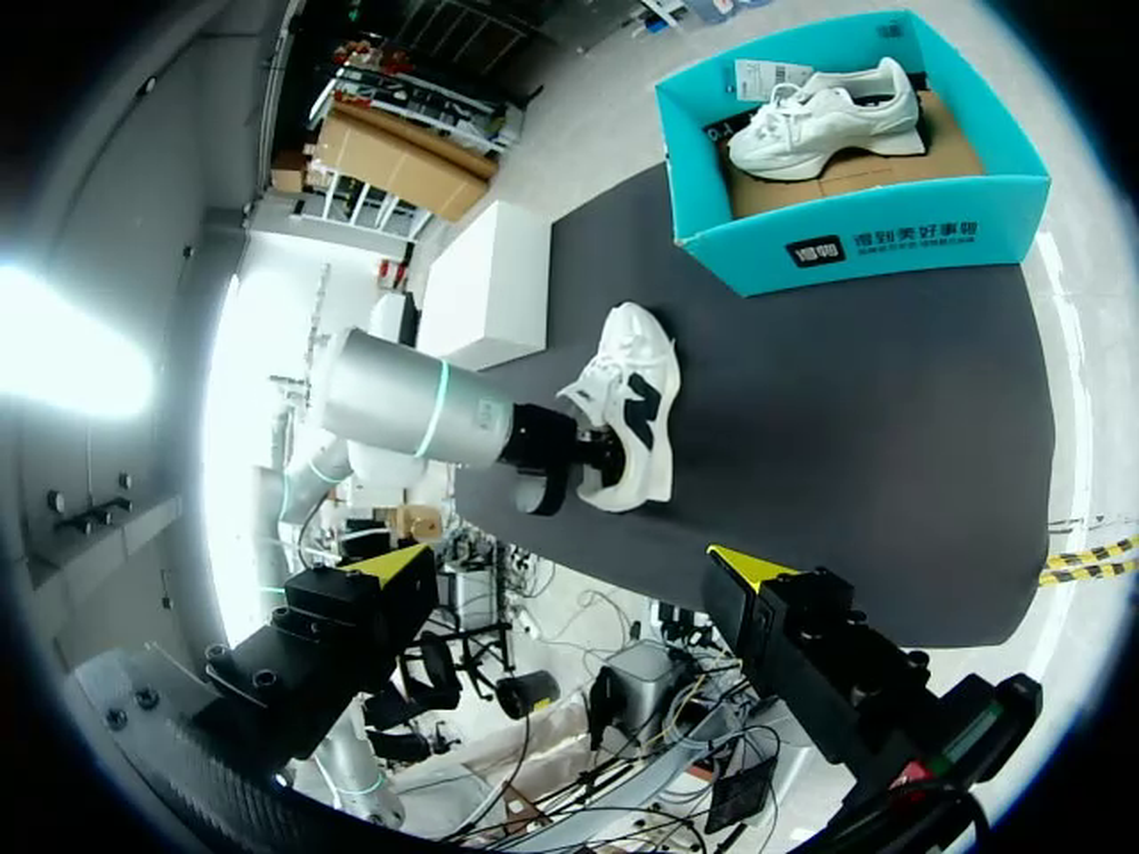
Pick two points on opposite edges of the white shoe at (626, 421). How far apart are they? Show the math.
Real size ~ 25.8 cm
Endpoints: (606, 319), (643, 502)
Apparent size = sqrt((643 - 606)**2 + (502 - 319)**2) = 187 px
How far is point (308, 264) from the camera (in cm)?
374.3
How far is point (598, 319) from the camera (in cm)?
62.6
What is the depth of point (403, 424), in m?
0.305
